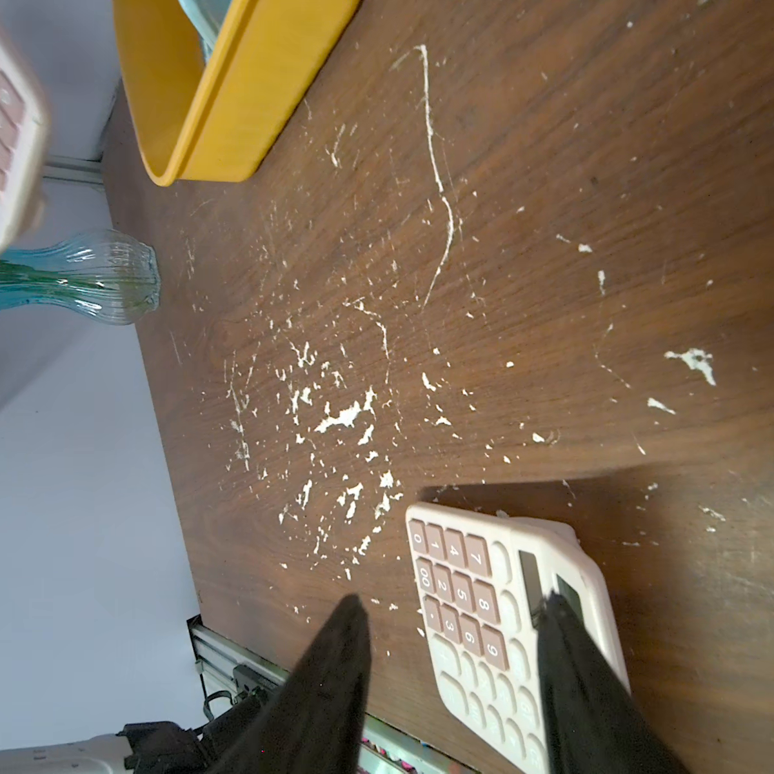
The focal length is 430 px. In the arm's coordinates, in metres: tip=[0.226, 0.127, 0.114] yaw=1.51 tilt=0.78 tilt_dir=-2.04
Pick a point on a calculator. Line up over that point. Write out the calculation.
Calculator: at (490, 562)
Going straight down, the gripper lands at: (632, 476)
Error right in the image: about -0.055 m
Error up in the image: about -0.049 m
Image right, in the arm's axes = (cos(yaw), sin(yaw)) = (cos(1.51), sin(1.51)) = (0.061, 0.998)
Image up, in the arm's axes = (-sin(yaw), cos(yaw)) = (-0.998, 0.061)
Move = error right * image right + error up * image up = -0.055 * (0.061, 0.998) + (-0.049) * (-0.998, 0.061) = (0.046, -0.058) m
Target = tip + move = (0.226, 0.127) + (0.046, -0.058) = (0.272, 0.069) m
Length of the move = sqrt(0.046^2 + (-0.058)^2) = 0.074 m
Lined up before the move (within 0.02 m)? 0.074 >= 0.02, so no
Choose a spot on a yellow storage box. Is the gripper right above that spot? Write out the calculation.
Yellow storage box: at (210, 114)
Going straight down, the gripper lands at: (632, 476)
Error right in the image: about -0.237 m
Error up in the image: about 0.165 m
Image right, in the arm's axes = (cos(yaw), sin(yaw)) = (cos(1.51), sin(1.51)) = (0.061, 0.998)
Image up, in the arm's axes = (-sin(yaw), cos(yaw)) = (-0.998, 0.061)
Move = error right * image right + error up * image up = -0.237 * (0.061, 0.998) + 0.165 * (-0.998, 0.061) = (-0.179, -0.226) m
Target = tip + move = (0.226, 0.127) + (-0.179, -0.226) = (0.047, -0.099) m
Length of the move = sqrt((-0.179)^2 + (-0.226)^2) = 0.288 m
Lined up (within 0.02 m)? 0.288 >= 0.02, so no
